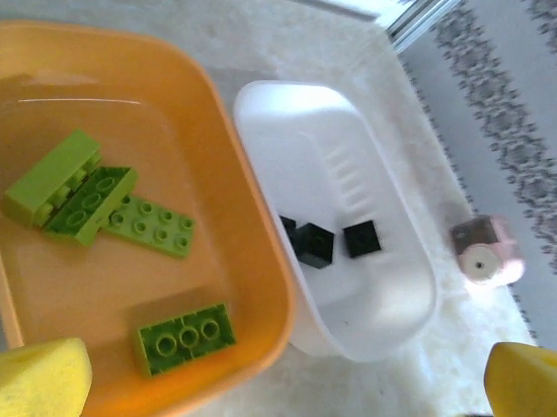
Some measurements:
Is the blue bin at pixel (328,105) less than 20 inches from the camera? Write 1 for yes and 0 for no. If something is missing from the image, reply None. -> None
